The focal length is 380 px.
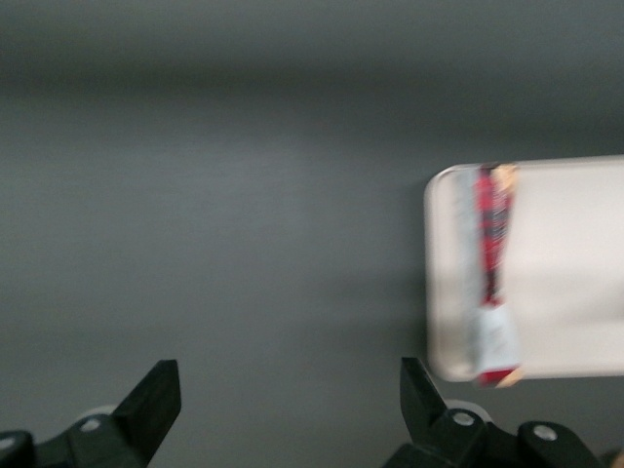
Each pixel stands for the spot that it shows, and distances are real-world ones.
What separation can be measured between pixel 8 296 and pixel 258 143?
0.39 m

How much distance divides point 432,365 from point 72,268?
0.49 m

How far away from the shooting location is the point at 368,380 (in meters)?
0.49

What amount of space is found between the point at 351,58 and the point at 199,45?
19.2 centimetres

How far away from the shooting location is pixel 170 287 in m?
0.49

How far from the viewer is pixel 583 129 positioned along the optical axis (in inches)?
18.21

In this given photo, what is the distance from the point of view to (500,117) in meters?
0.47

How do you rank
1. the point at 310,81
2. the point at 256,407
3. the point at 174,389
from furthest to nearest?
the point at 256,407 → the point at 310,81 → the point at 174,389

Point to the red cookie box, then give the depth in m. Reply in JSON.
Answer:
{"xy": [492, 274], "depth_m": 0.454}

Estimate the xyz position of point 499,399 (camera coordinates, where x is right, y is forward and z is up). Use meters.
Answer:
(0.240, 0.488, -0.208)

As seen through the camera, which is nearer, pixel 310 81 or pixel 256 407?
pixel 310 81

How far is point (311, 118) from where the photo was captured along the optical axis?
47.4 centimetres

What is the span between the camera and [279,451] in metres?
0.50

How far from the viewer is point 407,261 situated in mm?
482

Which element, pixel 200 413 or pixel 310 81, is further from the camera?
pixel 200 413

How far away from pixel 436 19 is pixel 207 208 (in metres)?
0.37

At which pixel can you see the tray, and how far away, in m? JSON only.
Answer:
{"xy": [574, 274], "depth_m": 0.474}

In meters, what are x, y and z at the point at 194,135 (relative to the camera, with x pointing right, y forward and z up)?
(-0.153, 0.480, 0.132)

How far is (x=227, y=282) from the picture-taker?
1.612ft
